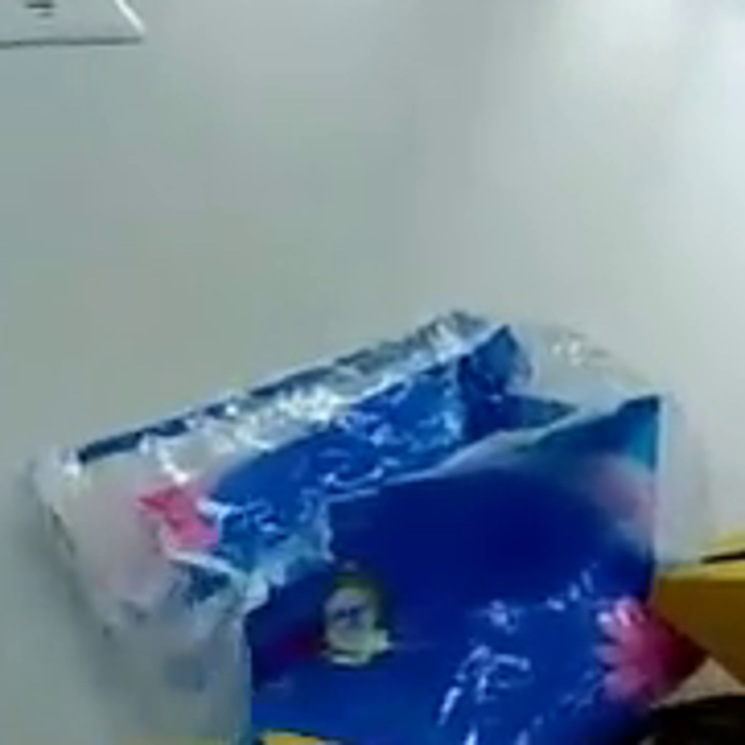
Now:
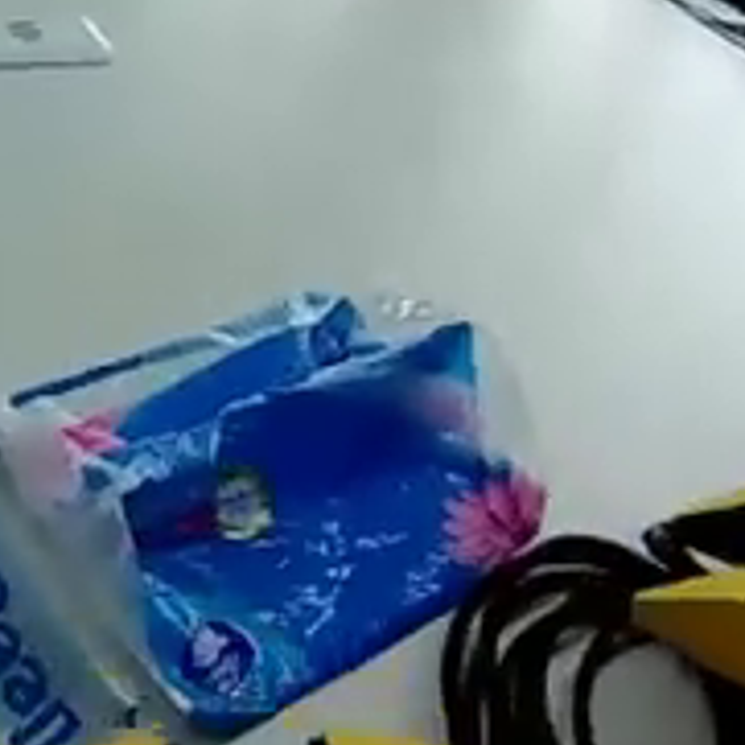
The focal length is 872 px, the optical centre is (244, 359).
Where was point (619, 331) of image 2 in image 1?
[727, 386]
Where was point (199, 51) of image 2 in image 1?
[242, 30]
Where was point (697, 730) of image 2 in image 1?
out of view
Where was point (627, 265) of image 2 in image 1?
[729, 300]
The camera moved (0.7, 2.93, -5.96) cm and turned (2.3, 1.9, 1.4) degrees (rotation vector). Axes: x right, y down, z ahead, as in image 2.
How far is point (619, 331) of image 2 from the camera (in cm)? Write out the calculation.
Same point in image 1: (727, 386)
Lens distortion: too large to triangulate
Depth ≈ 34.6 cm
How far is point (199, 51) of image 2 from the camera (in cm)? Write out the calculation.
Same point in image 1: (242, 30)
Lens distortion: too large to triangulate
Depth ≈ 43.9 cm
